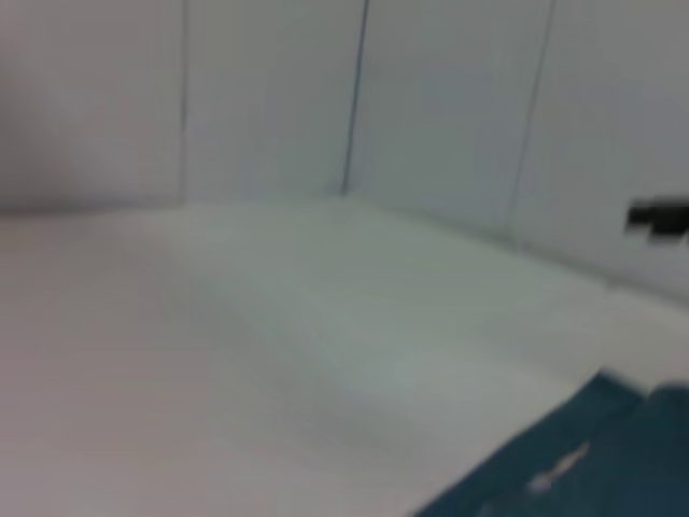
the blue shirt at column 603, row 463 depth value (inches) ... 17.8
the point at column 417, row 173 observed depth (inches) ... 49.7
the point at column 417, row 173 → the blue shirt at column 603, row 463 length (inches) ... 34.1
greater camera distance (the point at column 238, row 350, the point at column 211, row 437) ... point at column 238, row 350
